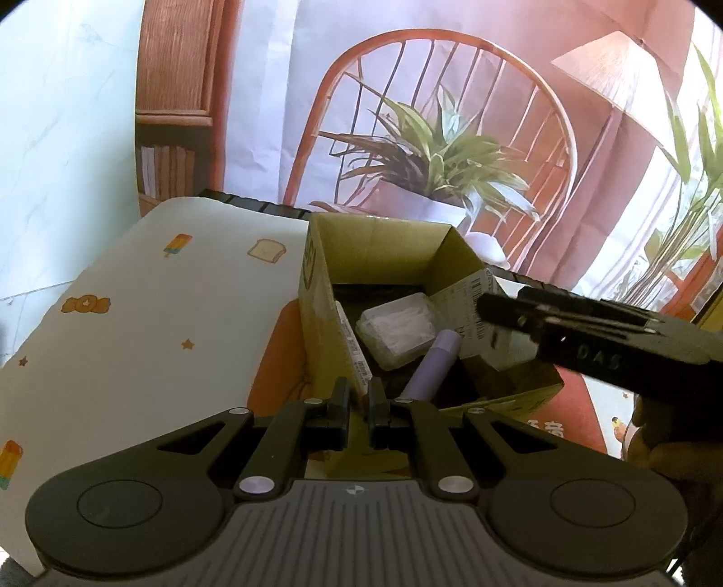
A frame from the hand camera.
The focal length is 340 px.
> What is the distance between the camera and pixel [302, 191], in mm?
508 mm
> Compute the depth of pixel [115, 206] in camera coordinates. [mm]
825 mm
> how much further is the cardboard box seen at [382, 253] than pixel [163, 389] from the cam
[mm]
98 mm
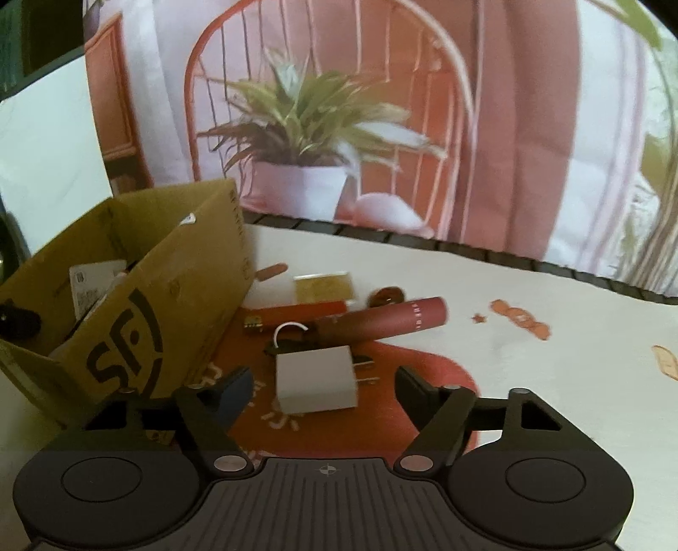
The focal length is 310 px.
> What is the distance between the camera and the gold packet seen at [324, 287], in mm?
286 mm
> Compute the depth of the white charger seen at [315, 379] in camera coordinates. [mm]
181 mm
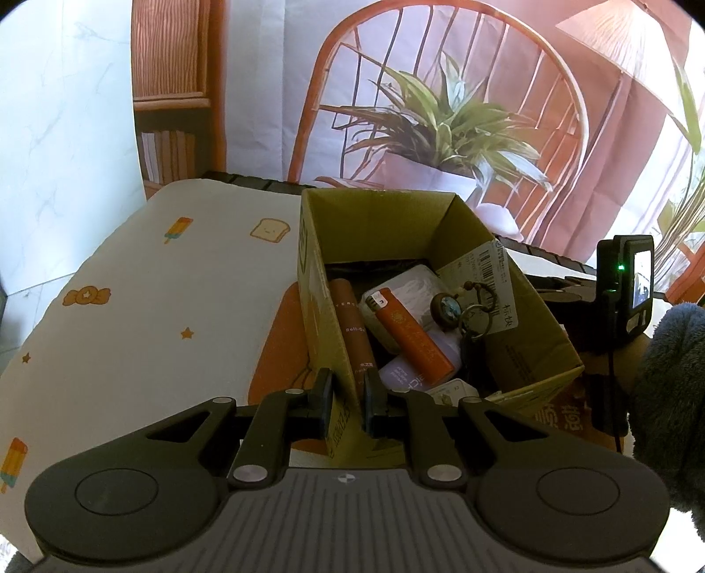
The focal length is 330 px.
> What is the distance between the camera and the orange lighter seen at [412, 335], in mm?
232 mm
> Compute the depth of the white cloth seen at [145, 282] in camera coordinates. [mm]
292 mm
